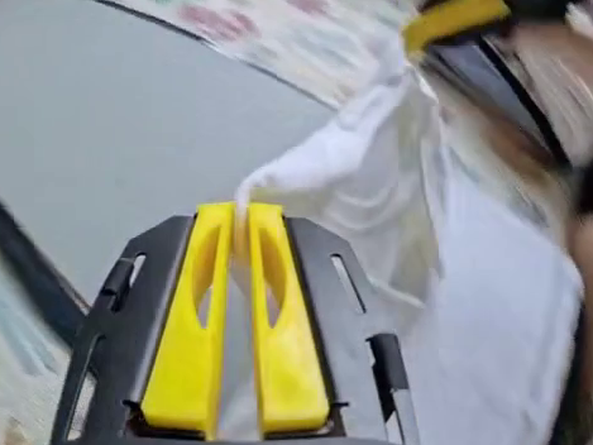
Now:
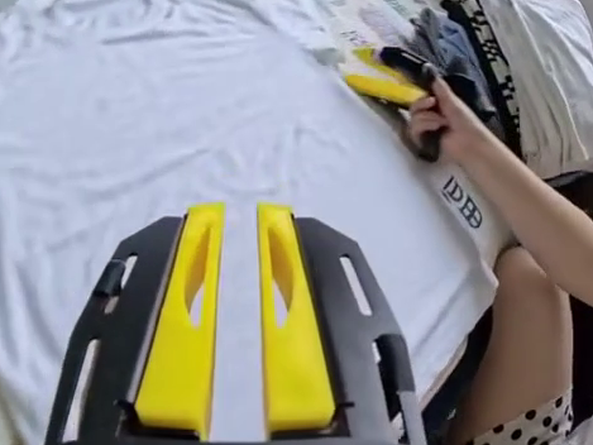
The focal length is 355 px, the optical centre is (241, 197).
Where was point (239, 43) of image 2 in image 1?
[312, 127]
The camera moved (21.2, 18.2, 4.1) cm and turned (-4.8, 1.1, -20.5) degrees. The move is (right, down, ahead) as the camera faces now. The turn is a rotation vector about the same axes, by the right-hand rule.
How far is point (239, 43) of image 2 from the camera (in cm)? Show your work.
Match in image 1: (312, 127)
Lens distortion: too large to triangulate
Depth by eye ≈ 75.6 cm
